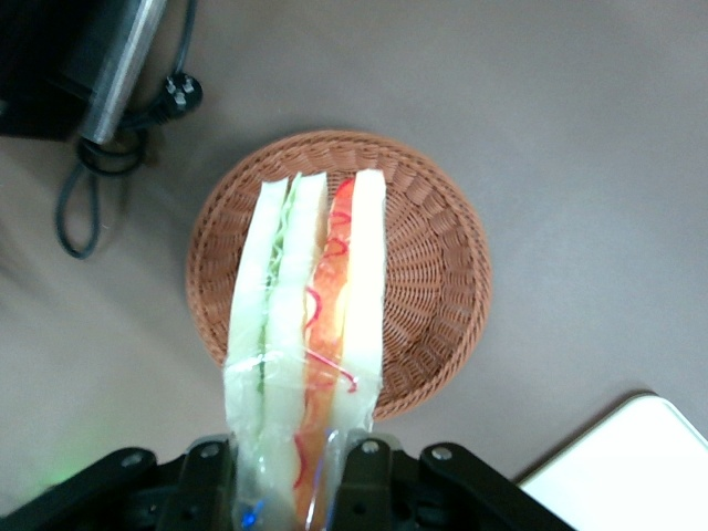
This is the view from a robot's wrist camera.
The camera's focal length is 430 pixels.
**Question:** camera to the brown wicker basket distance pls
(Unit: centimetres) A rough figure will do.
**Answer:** The estimated depth of the brown wicker basket from the camera is 46 centimeters.

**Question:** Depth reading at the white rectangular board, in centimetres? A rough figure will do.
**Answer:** From where the picture was taken, the white rectangular board is about 51 centimeters away.

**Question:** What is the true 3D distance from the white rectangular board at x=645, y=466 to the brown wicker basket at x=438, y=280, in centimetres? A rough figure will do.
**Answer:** Straight-line distance, the white rectangular board at x=645, y=466 to the brown wicker basket at x=438, y=280: 35 centimeters.

